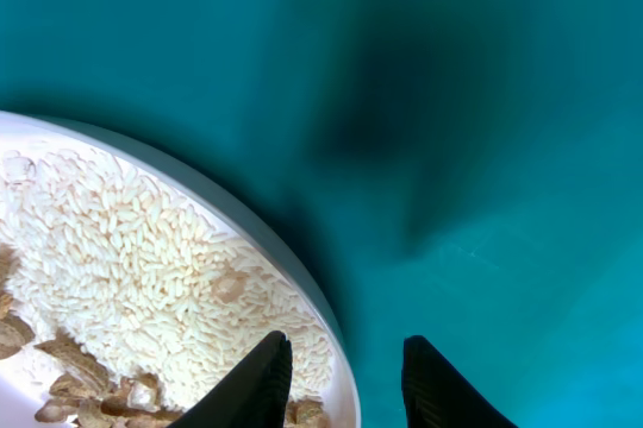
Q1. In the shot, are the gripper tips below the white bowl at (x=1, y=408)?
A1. No

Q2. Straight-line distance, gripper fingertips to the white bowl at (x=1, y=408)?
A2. Roughly 175 millimetres

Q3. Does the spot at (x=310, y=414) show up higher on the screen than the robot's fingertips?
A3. No

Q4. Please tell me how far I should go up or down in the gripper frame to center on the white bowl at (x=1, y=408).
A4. Down 78 millimetres

